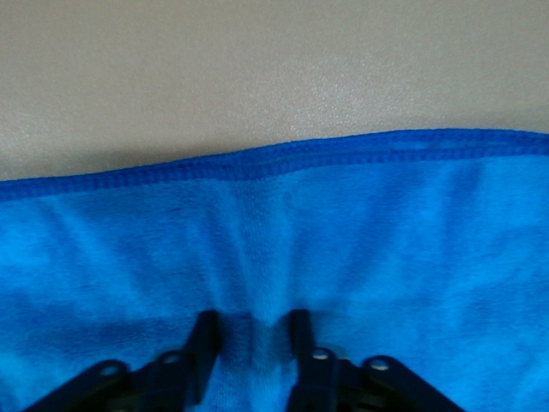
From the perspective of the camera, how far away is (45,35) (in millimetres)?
129

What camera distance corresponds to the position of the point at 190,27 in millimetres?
130

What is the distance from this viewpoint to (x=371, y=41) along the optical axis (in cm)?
13.2

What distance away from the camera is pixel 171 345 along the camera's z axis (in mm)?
140

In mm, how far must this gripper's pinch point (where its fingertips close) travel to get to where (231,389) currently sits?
29

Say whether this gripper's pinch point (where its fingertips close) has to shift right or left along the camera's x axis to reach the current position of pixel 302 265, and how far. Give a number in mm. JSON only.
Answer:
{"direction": "right", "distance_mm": 22}

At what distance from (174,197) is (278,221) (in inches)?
1.64

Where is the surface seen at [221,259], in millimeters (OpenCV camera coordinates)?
(-22, 21, 136)

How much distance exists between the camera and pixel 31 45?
12.9 centimetres

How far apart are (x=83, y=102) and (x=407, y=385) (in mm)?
155

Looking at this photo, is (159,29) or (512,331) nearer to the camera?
(159,29)

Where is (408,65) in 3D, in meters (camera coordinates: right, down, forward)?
(0.054, -0.058, 0.134)

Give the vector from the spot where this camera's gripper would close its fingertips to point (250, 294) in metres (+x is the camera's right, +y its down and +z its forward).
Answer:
(0.000, -0.023, -0.026)

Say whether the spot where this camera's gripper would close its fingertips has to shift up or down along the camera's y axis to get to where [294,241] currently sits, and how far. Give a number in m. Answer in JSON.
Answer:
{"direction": "up", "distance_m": 0.046}

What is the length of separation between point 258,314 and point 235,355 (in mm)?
22

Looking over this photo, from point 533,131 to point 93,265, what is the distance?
7.52 inches

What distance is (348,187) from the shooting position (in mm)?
135

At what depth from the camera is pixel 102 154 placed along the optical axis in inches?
5.39

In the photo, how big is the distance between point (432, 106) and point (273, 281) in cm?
9.8

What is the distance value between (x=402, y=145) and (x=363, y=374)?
8.8 cm

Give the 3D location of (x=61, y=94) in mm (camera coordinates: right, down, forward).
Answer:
(-87, -45, 132)

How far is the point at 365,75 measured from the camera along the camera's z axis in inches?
5.29

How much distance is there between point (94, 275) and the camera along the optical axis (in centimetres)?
13.3
